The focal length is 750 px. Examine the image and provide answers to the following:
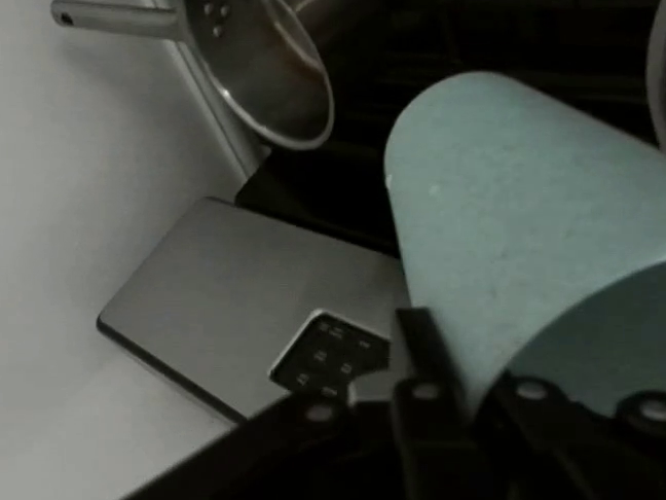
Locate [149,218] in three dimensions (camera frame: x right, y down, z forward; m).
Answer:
(-0.215, -0.037, 0.876)

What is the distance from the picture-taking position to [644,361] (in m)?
0.205

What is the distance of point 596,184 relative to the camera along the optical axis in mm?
152

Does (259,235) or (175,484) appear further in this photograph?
(259,235)

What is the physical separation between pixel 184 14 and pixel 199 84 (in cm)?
25.0

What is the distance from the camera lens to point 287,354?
59.6cm

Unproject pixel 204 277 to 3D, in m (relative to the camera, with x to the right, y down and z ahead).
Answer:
(-0.125, 0.026, 0.722)

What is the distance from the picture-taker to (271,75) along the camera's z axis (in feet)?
2.192

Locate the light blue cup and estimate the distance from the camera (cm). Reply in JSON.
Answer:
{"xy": [543, 194], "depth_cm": 15.4}

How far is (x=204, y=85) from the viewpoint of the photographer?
86.4 centimetres

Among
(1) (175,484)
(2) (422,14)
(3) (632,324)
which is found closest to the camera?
(1) (175,484)

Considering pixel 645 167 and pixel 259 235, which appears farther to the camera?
pixel 259 235

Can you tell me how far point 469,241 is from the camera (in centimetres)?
15.9

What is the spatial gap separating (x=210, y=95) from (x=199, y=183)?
4.22 inches

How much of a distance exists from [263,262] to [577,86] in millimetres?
313

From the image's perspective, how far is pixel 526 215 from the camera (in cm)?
15.2

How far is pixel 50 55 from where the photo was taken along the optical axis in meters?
0.736
